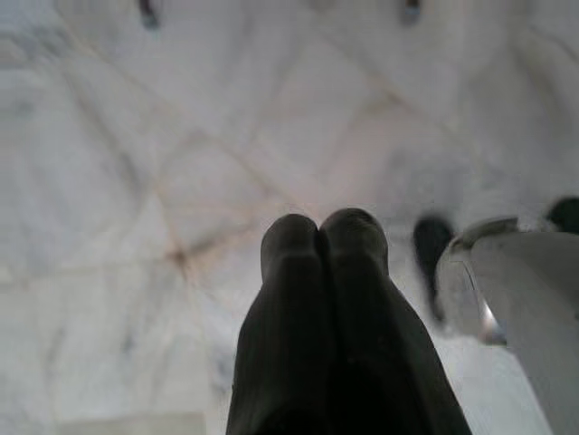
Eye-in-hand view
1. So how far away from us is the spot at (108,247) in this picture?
68.1 centimeters
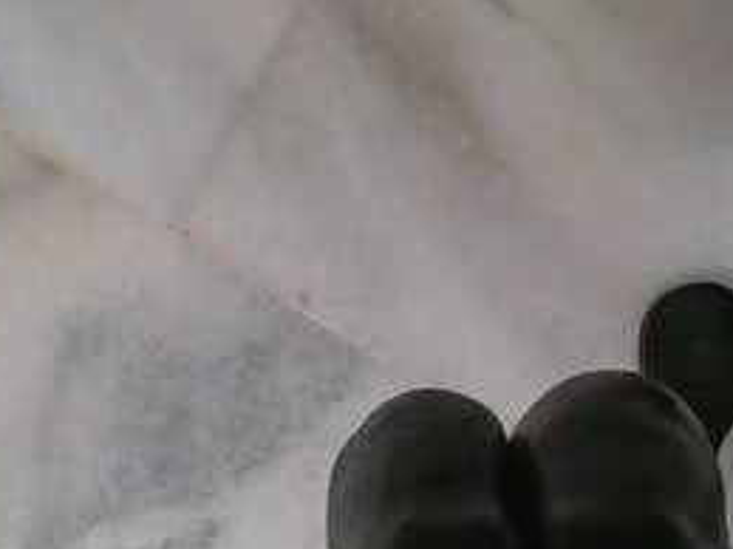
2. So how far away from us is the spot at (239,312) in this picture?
62.8 centimeters
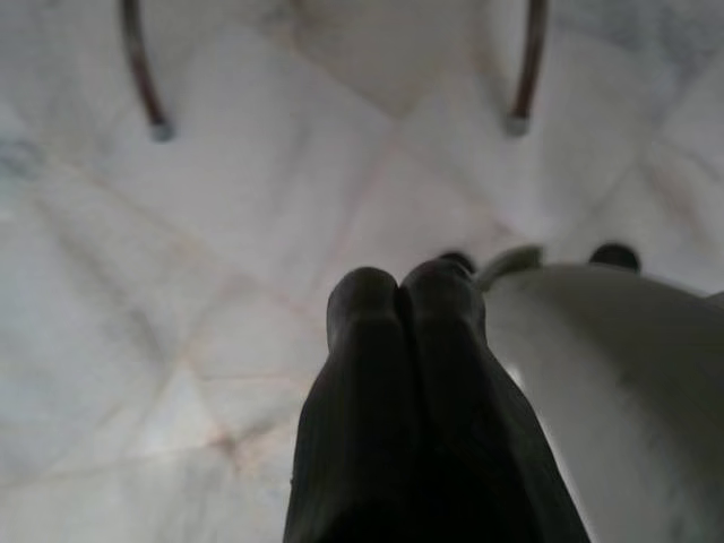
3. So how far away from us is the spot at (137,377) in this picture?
61.5 centimeters
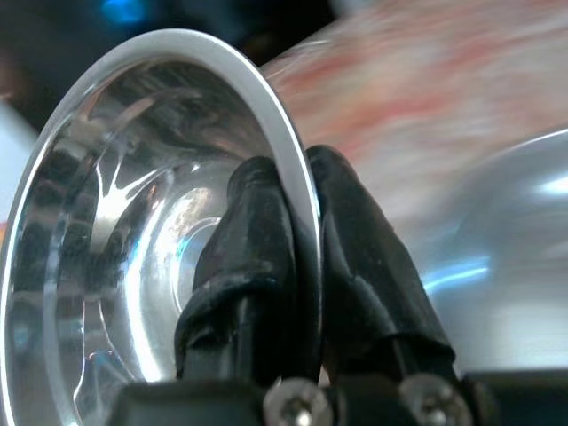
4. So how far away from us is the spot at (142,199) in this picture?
14.3 centimeters
